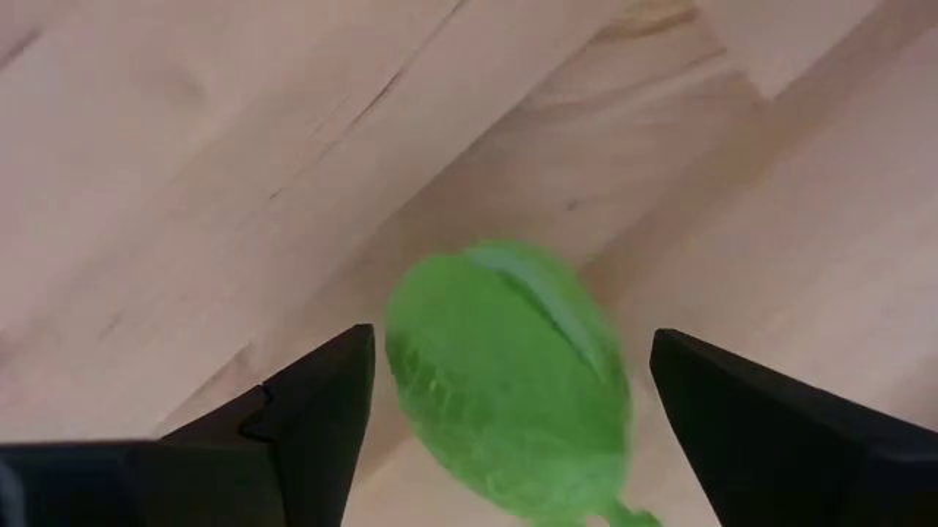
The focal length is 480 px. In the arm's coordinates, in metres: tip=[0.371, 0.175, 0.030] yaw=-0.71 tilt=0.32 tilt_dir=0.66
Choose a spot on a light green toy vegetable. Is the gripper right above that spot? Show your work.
Light green toy vegetable: pixel (506, 384)
Where the gripper would land: (510, 348)
Gap right in the image ≈ -0.003 m
Gap up in the image ≈ -0.006 m
Image right, in the arm's axes = (cos(yaw), sin(yaw)) = (cos(-0.71), sin(-0.71)) = (0.758, -0.652)
Image up, in the arm's axes = (-sin(yaw), cos(yaw)) = (0.652, 0.758)
Move = gap right * image right + gap up * image up = -0.003 * (0.758, -0.652) + (-0.006) * (0.652, 0.758) = (-0.006, -0.003) m
Target = tip + move = (0.371, 0.175) + (-0.006, -0.003) = (0.365, 0.172) m
Distance to move = sqrt((-0.006)^2 + (-0.003)^2) = 0.007 m
Lined up (within 0.02 m)? 0.007 < 0.02, so yes
